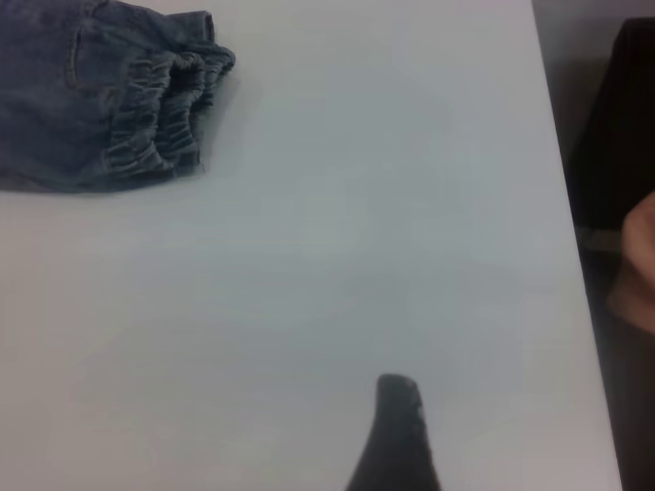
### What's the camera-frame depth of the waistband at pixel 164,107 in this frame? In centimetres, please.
The waistband at pixel 164,107 has a depth from the camera of 49.6 centimetres.

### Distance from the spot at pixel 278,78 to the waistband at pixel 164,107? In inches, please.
The distance separating the waistband at pixel 164,107 and the spot at pixel 278,78 is roughly 5.3 inches.

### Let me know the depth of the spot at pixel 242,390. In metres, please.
The spot at pixel 242,390 lies at roughly 0.419 metres from the camera.

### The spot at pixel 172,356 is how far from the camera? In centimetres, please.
The depth of the spot at pixel 172,356 is 43.1 centimetres.

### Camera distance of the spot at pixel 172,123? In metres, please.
Relative to the camera, the spot at pixel 172,123 sits at a depth of 0.495 metres.

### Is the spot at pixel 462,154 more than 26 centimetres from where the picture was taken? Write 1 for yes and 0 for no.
1

